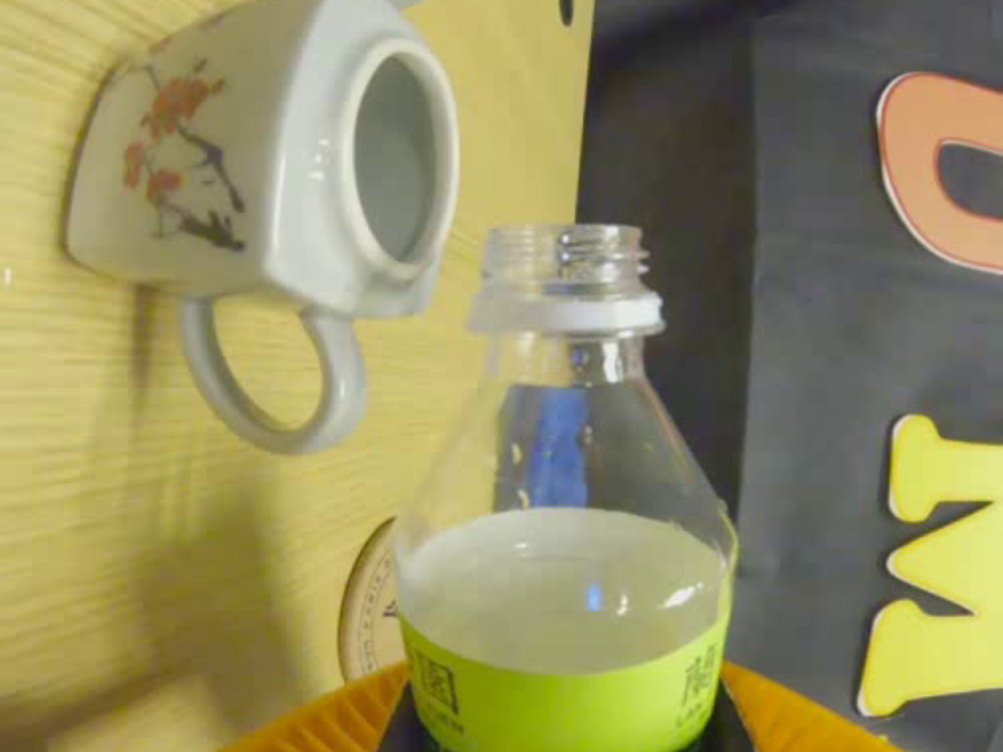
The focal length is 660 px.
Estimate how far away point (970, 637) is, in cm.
55.3
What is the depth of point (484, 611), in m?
0.096
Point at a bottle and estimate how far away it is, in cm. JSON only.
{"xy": [560, 528], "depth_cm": 9.9}
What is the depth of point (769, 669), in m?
0.580
